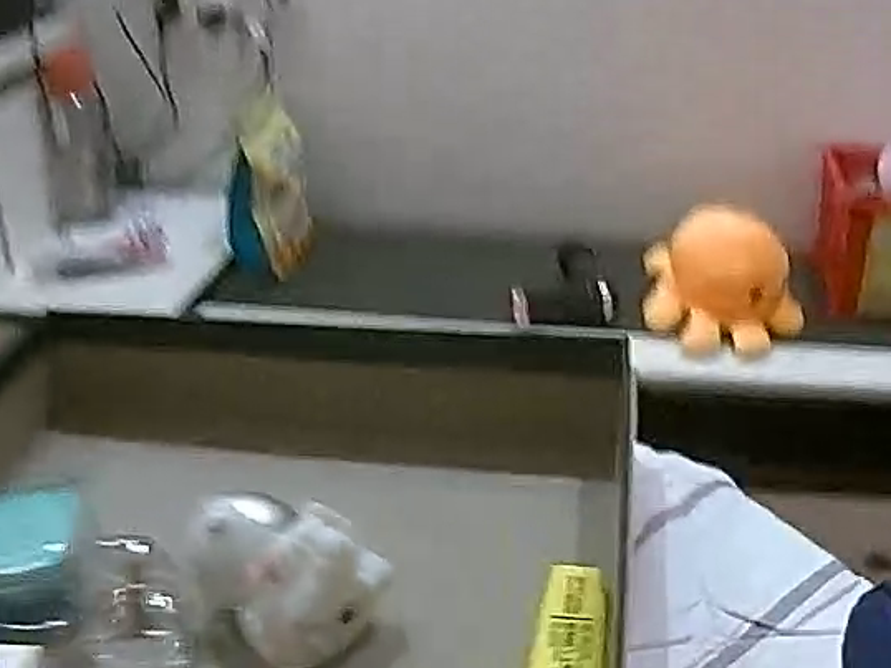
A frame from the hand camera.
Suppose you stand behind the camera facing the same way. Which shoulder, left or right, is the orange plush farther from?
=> Left
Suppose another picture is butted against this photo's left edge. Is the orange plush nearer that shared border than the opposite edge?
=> No
